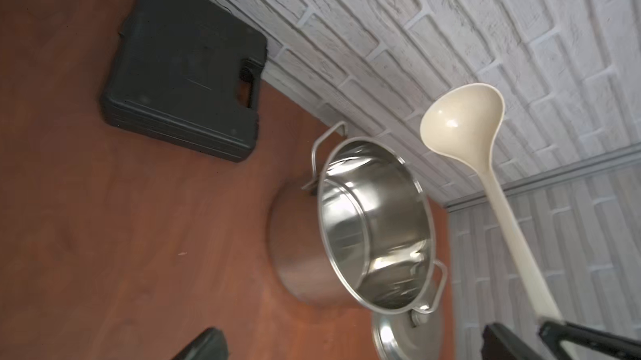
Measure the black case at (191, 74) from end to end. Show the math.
True size ≈ 22.7 cm
Endpoints: (171, 142), (213, 3)
Size in pixels = sqrt((213 - 171)^2 + (142 - 3)^2) = 145 px
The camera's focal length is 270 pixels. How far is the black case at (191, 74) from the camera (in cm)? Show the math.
Distance from the camera = focal length * true size / size in pixels = 270 * 22.7 / 145 = 42.3 cm
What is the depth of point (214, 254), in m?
0.399
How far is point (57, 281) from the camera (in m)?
0.291
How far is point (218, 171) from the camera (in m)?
0.434
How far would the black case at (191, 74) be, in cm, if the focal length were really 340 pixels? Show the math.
Distance from the camera = focal length * true size / size in pixels = 340 * 22.7 / 145 = 53.2 cm
